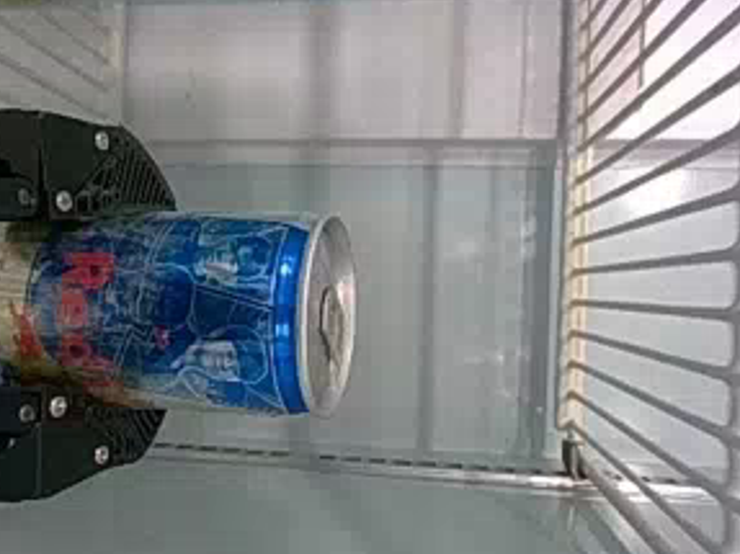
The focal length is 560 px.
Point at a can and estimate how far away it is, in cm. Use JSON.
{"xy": [179, 310], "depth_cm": 13.0}
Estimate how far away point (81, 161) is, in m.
0.14
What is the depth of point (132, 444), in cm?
15.4
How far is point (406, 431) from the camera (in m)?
0.34
